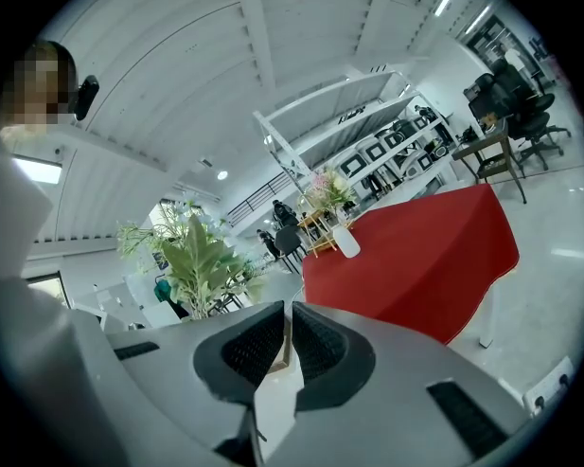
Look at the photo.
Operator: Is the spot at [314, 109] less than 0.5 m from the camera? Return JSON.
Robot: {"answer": false}
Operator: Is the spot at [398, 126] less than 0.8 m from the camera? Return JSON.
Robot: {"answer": false}
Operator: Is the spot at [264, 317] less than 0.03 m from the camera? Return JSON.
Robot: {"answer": false}
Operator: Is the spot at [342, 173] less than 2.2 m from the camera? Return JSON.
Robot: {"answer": true}
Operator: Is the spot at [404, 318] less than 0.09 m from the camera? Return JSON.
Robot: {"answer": false}
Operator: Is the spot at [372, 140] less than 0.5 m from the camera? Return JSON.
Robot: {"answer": false}
